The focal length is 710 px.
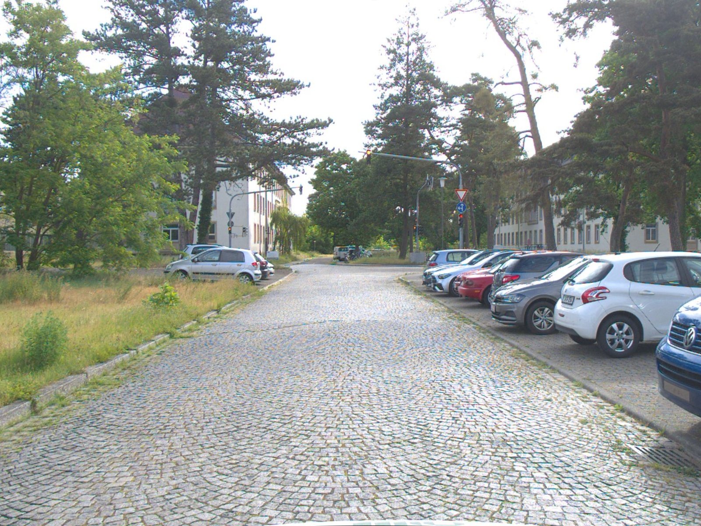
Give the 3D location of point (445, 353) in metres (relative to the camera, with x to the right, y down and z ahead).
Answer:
(1.40, 1.27, 10.36)

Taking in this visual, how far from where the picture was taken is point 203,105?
1726 inches

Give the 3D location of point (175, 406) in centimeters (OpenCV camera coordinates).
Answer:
(-173, 135, 703)

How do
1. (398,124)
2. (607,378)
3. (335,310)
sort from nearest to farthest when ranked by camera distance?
(607,378)
(335,310)
(398,124)

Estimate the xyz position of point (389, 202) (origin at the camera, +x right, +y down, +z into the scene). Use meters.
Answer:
(3.97, -5.86, 72.00)

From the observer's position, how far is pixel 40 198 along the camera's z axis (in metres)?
27.3

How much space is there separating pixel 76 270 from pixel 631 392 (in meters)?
21.8

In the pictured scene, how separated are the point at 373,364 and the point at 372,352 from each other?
1140 millimetres

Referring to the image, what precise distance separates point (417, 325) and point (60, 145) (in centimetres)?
1563

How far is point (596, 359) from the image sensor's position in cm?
1025

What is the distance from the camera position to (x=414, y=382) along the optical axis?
26.5 ft

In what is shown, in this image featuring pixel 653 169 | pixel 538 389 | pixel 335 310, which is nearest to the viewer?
pixel 538 389

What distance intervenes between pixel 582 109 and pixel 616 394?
25.0 metres

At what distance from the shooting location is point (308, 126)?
47895mm

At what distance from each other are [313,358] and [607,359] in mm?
4282

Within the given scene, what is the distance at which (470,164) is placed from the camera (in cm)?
6139

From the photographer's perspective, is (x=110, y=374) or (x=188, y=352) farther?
(x=188, y=352)

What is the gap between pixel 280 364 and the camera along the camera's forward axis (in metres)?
9.36

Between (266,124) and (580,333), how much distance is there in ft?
143

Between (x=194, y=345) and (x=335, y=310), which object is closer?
(x=194, y=345)

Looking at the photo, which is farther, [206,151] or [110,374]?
[206,151]

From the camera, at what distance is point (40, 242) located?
27245mm

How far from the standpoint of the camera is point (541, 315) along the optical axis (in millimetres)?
13257
